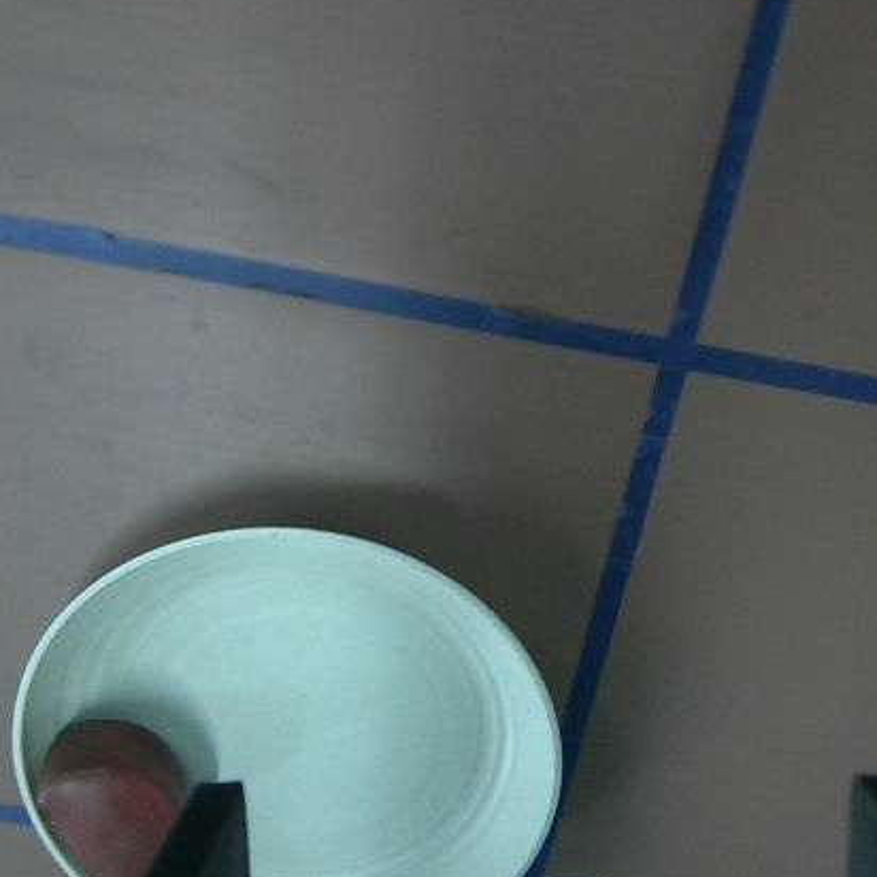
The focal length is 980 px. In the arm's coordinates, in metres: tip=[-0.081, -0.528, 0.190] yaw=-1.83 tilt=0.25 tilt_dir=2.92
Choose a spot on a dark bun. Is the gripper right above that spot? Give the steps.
Dark bun: pixel (109, 784)
Spot straight below the gripper: (494, 419)
Offset right in the image: about -0.136 m
Offset up in the image: about -0.122 m
Image right, in the arm's axes = (cos(yaw), sin(yaw)) = (cos(-1.83), sin(-1.83)) = (-0.256, -0.967)
Image up, in the arm's axes = (-sin(yaw), cos(yaw)) = (0.967, -0.256)
Move = offset right * image right + offset up * image up = -0.136 * (-0.256, -0.967) + (-0.122) * (0.967, -0.256) = (-0.083, 0.163) m
Goal = tip + move = (-0.081, -0.528) + (-0.083, 0.163) = (-0.164, -0.365) m
Length of the move = sqrt((-0.083)^2 + 0.163^2) = 0.183 m
Lined up (within 0.02 m)? 0.183 >= 0.02, so no
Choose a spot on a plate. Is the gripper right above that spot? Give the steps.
Plate: pixel (331, 722)
Spot straight below the gripper: (494, 419)
Offset right in the image: about -0.063 m
Offset up in the image: about -0.123 m
Image right, in the arm's axes = (cos(yaw), sin(yaw)) = (cos(-1.83), sin(-1.83)) = (-0.256, -0.967)
Image up, in the arm's axes = (-sin(yaw), cos(yaw)) = (0.967, -0.256)
Move = offset right * image right + offset up * image up = -0.063 * (-0.256, -0.967) + (-0.123) * (0.967, -0.256) = (-0.103, 0.092) m
Goal = tip + move = (-0.081, -0.528) + (-0.103, 0.092) = (-0.184, -0.436) m
Length of the move = sqrt((-0.103)^2 + 0.092^2) = 0.138 m
Lined up (within 0.02 m)? 0.138 >= 0.02, so no
